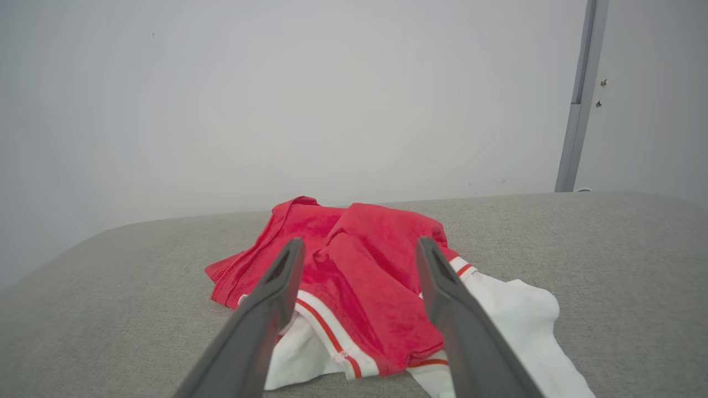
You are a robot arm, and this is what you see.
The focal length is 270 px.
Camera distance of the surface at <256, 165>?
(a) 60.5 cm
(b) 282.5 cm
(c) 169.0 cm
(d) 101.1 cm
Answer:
a
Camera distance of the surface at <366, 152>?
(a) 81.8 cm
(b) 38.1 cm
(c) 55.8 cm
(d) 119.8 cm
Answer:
c
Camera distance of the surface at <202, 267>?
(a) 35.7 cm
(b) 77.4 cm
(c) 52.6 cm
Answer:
a
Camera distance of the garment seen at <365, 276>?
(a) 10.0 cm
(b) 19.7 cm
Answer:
b
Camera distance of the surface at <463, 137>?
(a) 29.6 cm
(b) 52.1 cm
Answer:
b
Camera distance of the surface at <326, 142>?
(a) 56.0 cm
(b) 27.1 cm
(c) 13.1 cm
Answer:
a
